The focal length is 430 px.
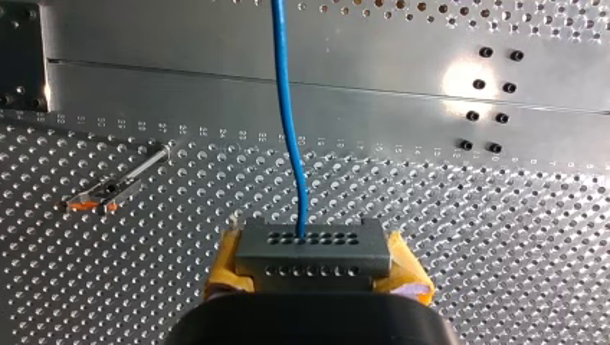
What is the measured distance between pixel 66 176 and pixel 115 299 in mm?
150

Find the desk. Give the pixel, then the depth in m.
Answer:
(504, 273), 0.488 m

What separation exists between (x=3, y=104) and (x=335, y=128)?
0.324 metres

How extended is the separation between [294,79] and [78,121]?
0.717 ft

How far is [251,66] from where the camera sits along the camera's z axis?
418 mm

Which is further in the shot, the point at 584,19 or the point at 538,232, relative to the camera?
the point at 538,232

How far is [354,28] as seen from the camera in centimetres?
40.7

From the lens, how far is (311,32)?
0.408m

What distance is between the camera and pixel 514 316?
50.7 centimetres

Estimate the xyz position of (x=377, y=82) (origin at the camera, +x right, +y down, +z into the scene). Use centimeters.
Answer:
(6.9, -10.0, 42.3)

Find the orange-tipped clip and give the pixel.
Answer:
[108,193]

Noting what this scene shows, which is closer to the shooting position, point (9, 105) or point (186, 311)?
point (9, 105)

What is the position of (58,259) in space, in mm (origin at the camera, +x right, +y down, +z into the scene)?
(-274, 82, 479)

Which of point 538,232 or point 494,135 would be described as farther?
point 538,232

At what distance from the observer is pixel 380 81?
423 millimetres

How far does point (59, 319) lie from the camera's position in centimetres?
50.1

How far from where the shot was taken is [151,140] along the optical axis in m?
0.438

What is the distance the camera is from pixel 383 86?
0.424 metres

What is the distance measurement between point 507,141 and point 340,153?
0.169 metres

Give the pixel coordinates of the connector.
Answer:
(310, 245)
